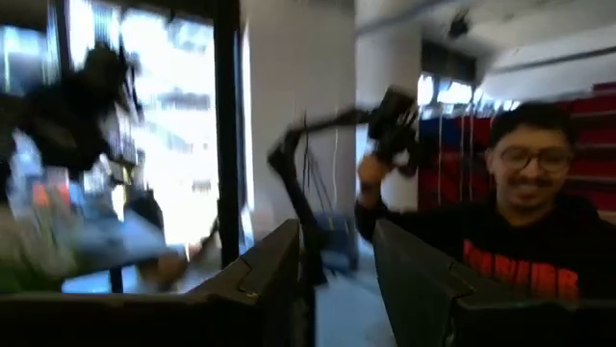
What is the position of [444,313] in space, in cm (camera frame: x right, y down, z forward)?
(2.7, 2.8, 6.4)

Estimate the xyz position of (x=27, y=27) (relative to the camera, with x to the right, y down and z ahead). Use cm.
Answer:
(-245.3, -129.5, 268.1)

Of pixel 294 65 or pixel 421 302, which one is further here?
pixel 294 65

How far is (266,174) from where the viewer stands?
3396 mm

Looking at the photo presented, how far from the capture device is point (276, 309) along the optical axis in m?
0.068

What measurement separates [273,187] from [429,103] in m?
2.204

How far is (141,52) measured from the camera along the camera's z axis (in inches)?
121.35

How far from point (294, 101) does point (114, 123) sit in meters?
3.144

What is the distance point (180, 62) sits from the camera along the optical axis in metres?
3.188

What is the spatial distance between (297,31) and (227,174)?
3046 millimetres

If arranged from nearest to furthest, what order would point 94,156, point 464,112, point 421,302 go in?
point 421,302
point 94,156
point 464,112

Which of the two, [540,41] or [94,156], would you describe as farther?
[540,41]

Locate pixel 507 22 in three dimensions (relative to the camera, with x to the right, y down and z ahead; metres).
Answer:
(2.287, -1.790, 3.579)

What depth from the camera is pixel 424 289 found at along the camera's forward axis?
0.072m

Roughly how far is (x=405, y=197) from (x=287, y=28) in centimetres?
223.2

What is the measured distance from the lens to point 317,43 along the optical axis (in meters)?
3.426

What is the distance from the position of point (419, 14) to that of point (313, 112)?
1475mm

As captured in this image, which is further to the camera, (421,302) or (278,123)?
(278,123)

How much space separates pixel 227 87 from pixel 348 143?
312.6cm

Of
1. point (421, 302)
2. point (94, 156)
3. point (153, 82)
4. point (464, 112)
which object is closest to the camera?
point (421, 302)

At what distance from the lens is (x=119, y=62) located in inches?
15.70

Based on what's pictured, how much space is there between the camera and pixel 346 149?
3751 millimetres

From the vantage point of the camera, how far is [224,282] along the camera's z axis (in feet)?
0.206
